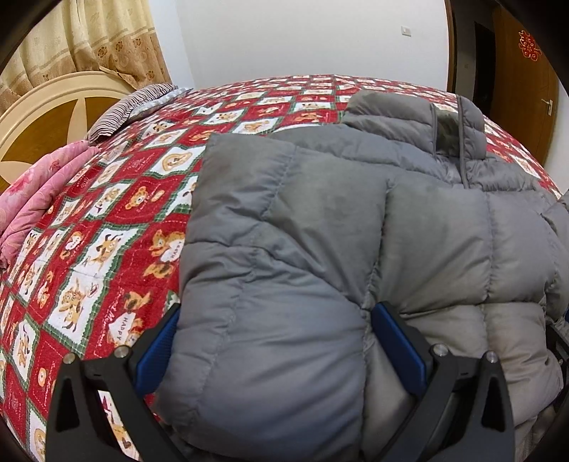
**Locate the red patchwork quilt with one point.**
117,199

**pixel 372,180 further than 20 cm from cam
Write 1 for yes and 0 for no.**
0

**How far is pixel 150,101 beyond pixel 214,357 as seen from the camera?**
75.4 cm

